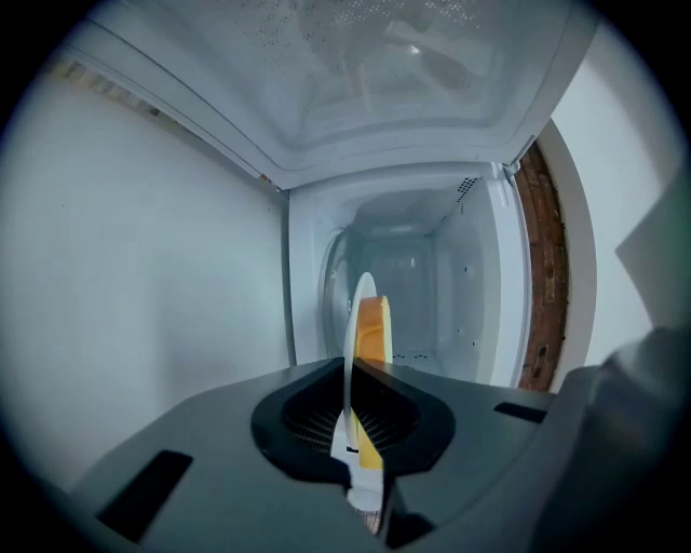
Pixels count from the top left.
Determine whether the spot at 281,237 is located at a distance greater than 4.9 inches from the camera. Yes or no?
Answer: Yes.
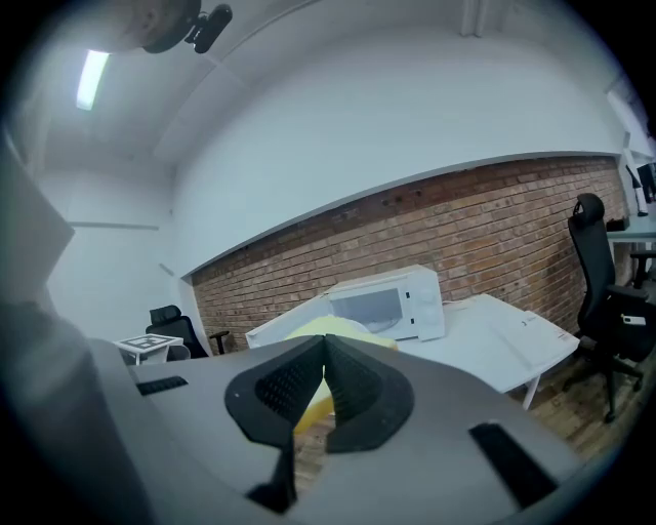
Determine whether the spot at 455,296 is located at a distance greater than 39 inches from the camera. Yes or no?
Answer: No.
